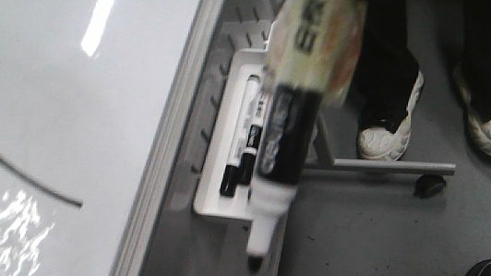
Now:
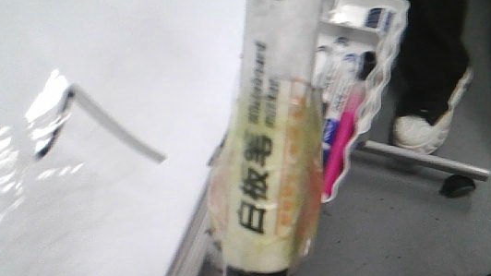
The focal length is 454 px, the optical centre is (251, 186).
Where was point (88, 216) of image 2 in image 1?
[15, 267]
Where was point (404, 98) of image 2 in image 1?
[363, 112]
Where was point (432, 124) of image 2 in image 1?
[392, 131]
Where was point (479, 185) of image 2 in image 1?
[449, 180]
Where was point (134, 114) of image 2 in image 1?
[48, 167]
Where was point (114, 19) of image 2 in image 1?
[17, 86]
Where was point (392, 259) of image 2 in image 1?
[382, 269]
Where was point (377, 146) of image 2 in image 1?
[345, 162]
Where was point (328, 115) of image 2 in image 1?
hidden
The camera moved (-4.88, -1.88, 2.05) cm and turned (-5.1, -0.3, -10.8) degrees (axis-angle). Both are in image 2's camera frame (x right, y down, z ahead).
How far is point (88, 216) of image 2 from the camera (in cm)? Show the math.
In image 1: (15, 267)
Lens distortion: small
With the camera's turn undone = (15, 267) rotated by (5.1, 0.3, 10.8) degrees = (13, 181)
Parallax in x = 13 - 88 = -75 px
Pixels from centre = 13 - 251 = -238 px
Depth = (focal length * move right - pixels from centre * move ahead) / parallax = (454 * (-4.88) - (-238) * 2.05) / (-75) = (-2215.52 - (-487.9)) / (-75) = -1727.62 / (-75) = 23.0 cm
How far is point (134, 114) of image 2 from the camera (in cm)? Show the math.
In image 1: (48, 167)
Lens distortion: small
With the camera's turn undone = (48, 167) rotated by (5.1, 0.3, 10.8) degrees = (60, 89)
Parallax in x = 60 - 134 = -74 px
Pixels from centre = 60 - 251 = -191 px
Depth = (focal length * move right - pixels from centre * move ahead) / parallax = (454 * (-4.88) - (-191) * 2.05) / (-74) = (-2215.52 - (-391.55)) / (-74) = -1823.97 / (-74) = 24.6 cm
